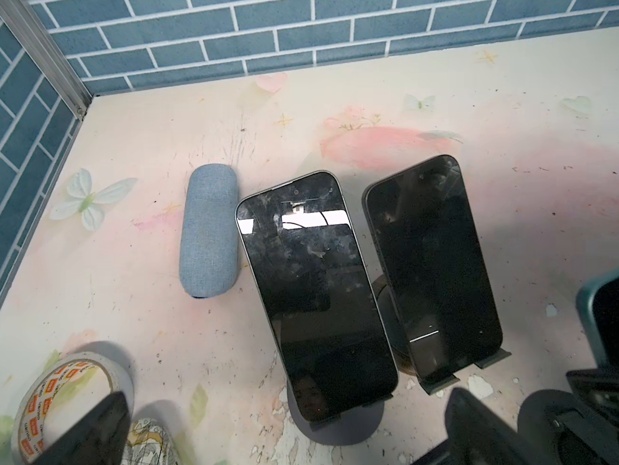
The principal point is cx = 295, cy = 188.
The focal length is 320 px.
Give the position of the propped phone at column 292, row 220 in the camera frame (x right, y down, z forward), in cm.
=> (0.5, 0.2, 20.7)
I'm trying to figure out where the tape roll is compared to the tips of the gripper fingers. Can you give me x, y, z in cm? The axes follow the camera: x right, y down, z forward.
=> (-20.1, 8.1, 20.8)
